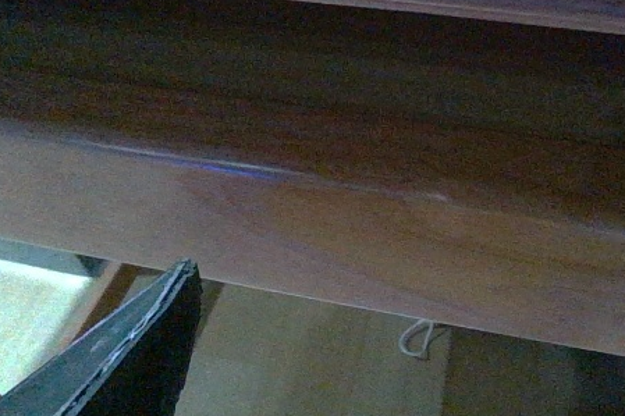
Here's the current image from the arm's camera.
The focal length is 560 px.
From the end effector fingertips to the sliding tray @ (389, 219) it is 1.4 cm.
